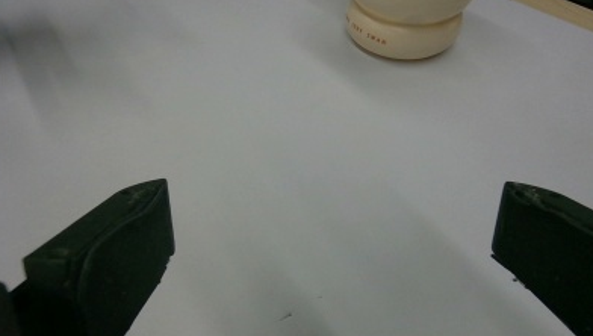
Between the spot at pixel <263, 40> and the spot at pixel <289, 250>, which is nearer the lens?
the spot at pixel <289, 250>
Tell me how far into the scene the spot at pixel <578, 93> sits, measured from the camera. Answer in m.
0.254 meters
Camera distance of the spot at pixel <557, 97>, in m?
0.252 meters
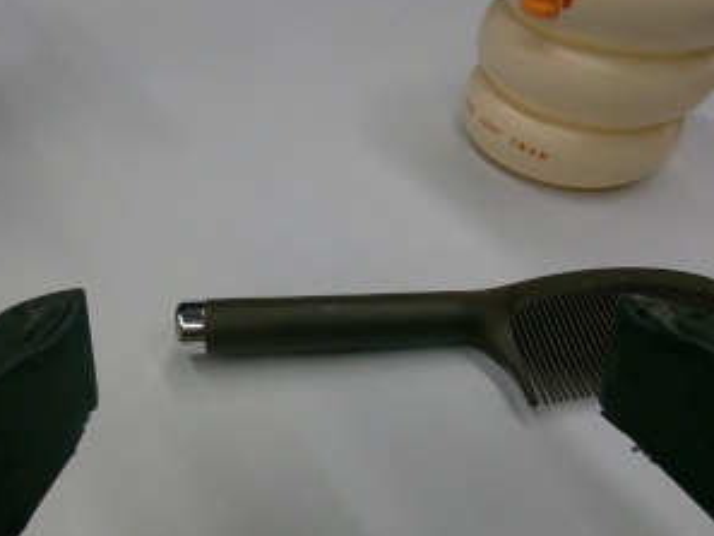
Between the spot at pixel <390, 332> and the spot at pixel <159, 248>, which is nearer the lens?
the spot at pixel <390, 332>
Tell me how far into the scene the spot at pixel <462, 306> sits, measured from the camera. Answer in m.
0.185 meters
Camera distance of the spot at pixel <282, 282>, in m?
0.205 meters
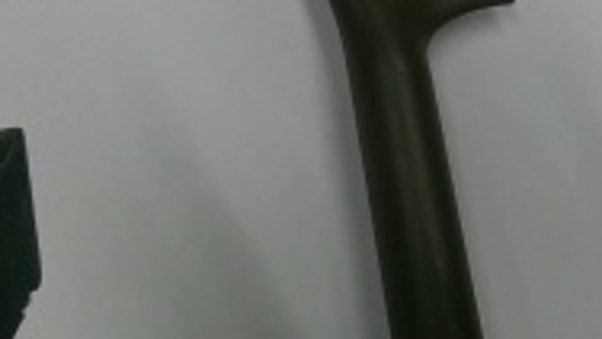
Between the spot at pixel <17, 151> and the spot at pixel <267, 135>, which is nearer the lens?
the spot at pixel <17, 151>
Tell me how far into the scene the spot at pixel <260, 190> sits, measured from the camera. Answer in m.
0.158 meters
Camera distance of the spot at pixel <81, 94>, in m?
0.157 meters
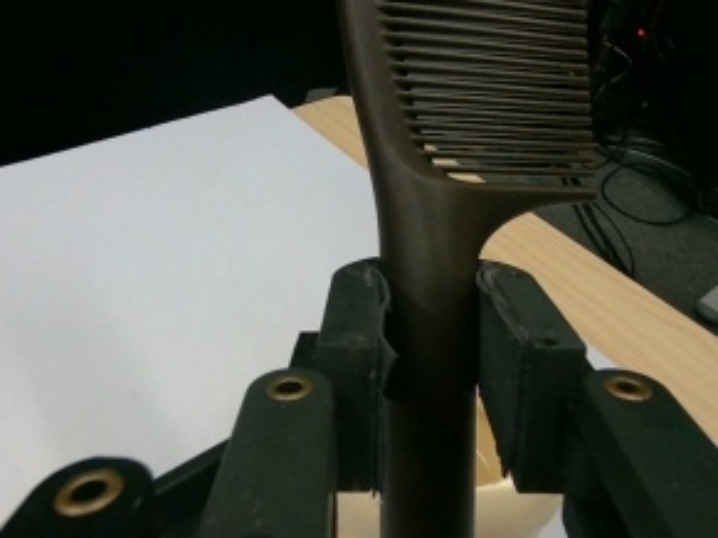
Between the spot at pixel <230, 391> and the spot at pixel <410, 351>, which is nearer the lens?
the spot at pixel <410, 351>
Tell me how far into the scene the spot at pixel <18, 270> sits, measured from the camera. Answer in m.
0.342 meters
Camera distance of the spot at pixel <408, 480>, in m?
0.085 meters
